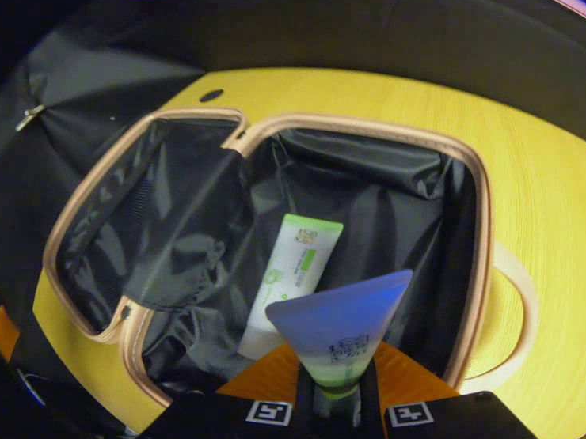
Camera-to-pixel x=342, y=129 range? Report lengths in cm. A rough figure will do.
~24 centimeters.
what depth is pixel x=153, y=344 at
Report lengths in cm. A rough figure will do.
~17 centimeters.
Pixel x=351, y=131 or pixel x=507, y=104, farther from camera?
Pixel x=507, y=104.
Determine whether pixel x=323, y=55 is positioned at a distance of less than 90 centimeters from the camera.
Yes.
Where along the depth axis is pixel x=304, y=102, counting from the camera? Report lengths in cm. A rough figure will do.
~36 centimeters.
